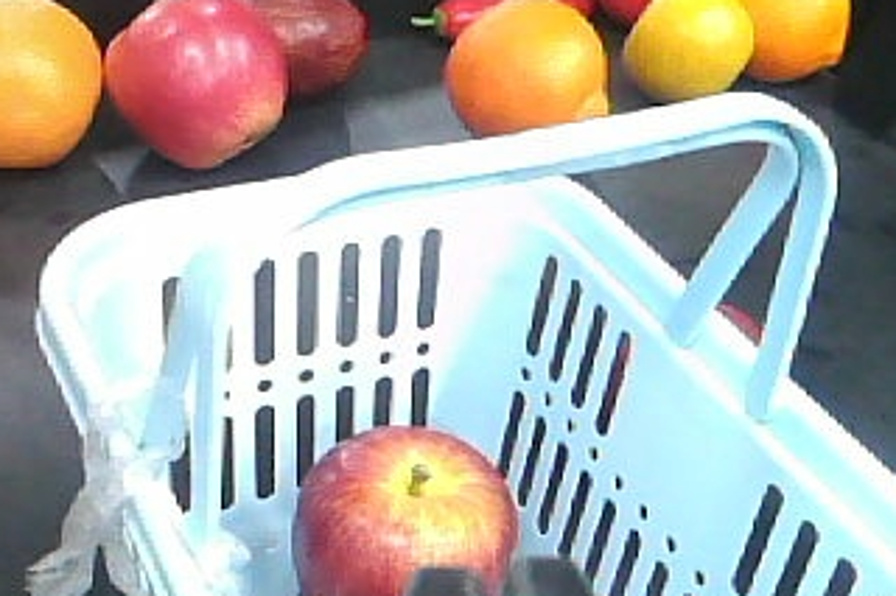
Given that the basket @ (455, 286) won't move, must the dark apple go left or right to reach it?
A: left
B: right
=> B: right
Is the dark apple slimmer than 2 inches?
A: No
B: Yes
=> A: No
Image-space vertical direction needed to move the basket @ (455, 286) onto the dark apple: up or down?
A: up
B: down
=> A: up
